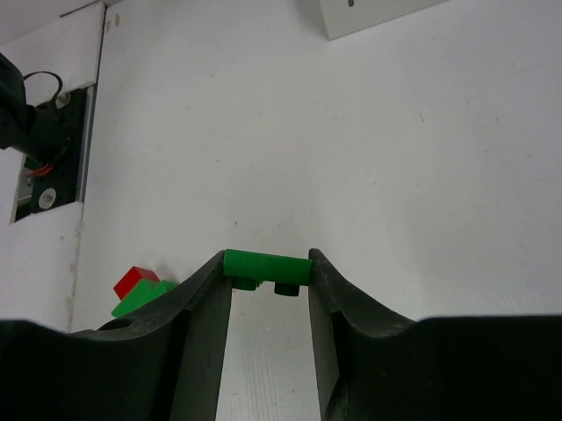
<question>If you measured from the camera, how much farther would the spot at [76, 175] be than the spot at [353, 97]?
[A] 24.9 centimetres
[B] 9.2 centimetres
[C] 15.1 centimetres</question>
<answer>B</answer>
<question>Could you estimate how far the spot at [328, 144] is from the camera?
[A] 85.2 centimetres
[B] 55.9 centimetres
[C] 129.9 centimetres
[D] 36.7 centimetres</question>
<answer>D</answer>
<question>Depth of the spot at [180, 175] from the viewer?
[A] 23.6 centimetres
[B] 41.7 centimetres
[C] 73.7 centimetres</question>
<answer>B</answer>
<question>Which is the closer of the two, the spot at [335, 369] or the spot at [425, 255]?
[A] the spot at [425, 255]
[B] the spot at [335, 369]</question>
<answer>B</answer>
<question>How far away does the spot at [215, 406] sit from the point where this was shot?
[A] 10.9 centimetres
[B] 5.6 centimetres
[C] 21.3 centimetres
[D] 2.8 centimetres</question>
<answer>A</answer>
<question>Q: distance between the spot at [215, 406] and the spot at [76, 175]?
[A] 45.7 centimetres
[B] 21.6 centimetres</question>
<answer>A</answer>
